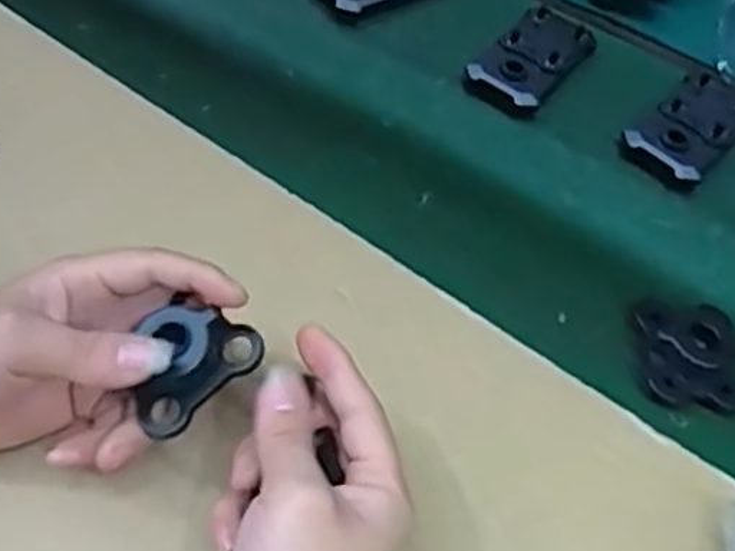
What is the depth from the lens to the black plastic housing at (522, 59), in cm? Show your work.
Opposite edges: (567, 18), (490, 98)
Real size parallel to the image plane ≈ 7.5 cm
Size in pixels = √((567 - 490)² + (98 - 18)²) = 111 px
Focal length ≈ 860 px
Distance = focal length × real size / size in pixels = 860 × 7.5 / 111 = 58.1 cm
